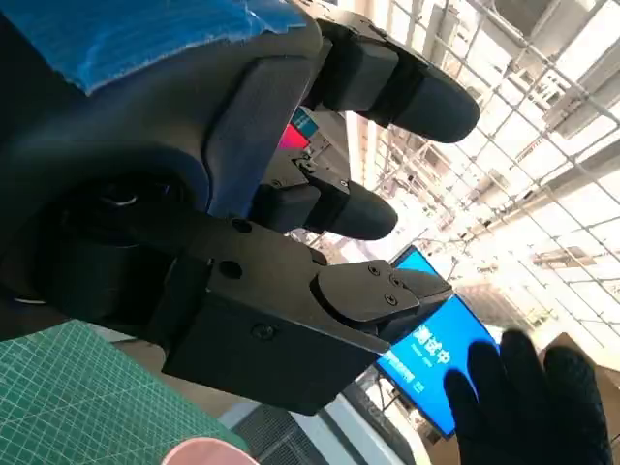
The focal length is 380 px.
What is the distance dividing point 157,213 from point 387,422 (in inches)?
47.77

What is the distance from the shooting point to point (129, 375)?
42.6 centimetres

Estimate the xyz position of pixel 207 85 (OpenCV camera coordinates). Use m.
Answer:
(-0.016, -0.024, 0.060)

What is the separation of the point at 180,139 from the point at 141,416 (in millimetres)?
421

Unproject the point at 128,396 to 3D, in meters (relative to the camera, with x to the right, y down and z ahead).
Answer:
(-0.191, 0.171, 0.399)

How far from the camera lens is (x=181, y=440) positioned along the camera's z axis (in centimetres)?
42.2

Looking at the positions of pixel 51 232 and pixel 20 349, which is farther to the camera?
pixel 20 349

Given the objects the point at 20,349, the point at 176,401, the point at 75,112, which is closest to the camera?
the point at 75,112

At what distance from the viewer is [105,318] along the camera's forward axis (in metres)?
0.065

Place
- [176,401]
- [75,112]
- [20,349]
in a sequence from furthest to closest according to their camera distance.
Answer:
[176,401], [20,349], [75,112]

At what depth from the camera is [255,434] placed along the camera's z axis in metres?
1.177

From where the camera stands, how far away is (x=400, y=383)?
3.559ft

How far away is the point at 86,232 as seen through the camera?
55 millimetres

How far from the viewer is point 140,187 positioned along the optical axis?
63 mm

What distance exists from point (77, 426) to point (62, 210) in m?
0.349

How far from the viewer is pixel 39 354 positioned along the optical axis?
0.340m

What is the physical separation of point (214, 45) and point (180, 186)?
2.5cm

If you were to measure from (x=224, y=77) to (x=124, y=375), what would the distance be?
445 mm

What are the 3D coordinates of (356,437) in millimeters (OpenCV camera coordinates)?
(125, 522, 974)

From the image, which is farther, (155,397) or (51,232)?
(155,397)

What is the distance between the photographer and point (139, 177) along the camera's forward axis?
0.062m

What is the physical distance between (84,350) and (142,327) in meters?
0.399
